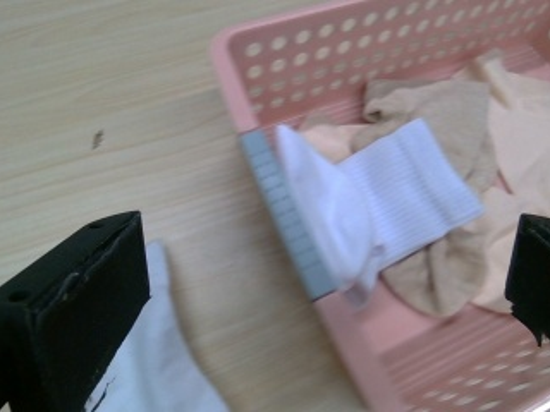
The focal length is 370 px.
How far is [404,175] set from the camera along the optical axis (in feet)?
0.72

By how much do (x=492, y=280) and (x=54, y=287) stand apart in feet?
0.75

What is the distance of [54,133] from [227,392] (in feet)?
0.68

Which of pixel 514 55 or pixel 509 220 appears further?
pixel 514 55

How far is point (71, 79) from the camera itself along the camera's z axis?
286mm

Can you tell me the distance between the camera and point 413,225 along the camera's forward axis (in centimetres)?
21.5

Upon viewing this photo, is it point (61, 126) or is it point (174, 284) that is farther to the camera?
point (61, 126)

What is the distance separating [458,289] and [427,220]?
43 mm

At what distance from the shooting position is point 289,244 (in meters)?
0.15

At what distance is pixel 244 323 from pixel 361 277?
0.237 ft

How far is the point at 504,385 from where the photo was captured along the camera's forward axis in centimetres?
15.1

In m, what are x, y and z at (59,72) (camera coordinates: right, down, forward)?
(-0.163, -0.101, 0.289)

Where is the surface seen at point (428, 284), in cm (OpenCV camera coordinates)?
(8.8, 4.5, 20.9)

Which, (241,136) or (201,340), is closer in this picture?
(241,136)

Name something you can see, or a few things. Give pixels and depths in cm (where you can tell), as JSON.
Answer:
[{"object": "pink basket", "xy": [306, 52], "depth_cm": 22.4}, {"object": "white sock", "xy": [375, 206]}]

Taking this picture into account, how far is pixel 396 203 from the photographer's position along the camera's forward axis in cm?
22.1

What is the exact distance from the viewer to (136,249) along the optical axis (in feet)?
0.28

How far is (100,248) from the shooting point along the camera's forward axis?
7.5cm
